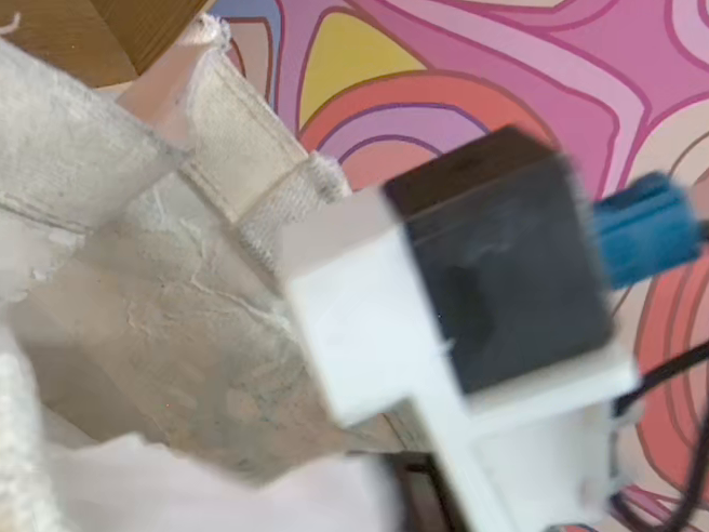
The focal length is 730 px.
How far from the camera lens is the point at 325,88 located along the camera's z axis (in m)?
0.690

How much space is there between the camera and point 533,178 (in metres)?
0.119

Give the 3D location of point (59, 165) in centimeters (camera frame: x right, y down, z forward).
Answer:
(-6.6, -2.2, 15.8)

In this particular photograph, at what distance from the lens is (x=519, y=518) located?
148 mm

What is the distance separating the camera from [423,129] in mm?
674

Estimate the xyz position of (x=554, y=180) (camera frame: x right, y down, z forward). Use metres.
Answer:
(0.026, -0.010, 0.119)

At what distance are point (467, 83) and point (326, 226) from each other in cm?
55.1

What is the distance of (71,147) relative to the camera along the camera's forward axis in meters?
0.157

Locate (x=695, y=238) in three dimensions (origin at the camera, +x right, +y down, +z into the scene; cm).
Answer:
(5.0, -0.3, 13.5)

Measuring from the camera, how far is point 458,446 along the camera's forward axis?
12.8 cm

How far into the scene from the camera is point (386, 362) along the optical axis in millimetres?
122

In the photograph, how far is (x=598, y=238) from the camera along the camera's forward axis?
124 millimetres

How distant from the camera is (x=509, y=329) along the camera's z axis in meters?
0.124
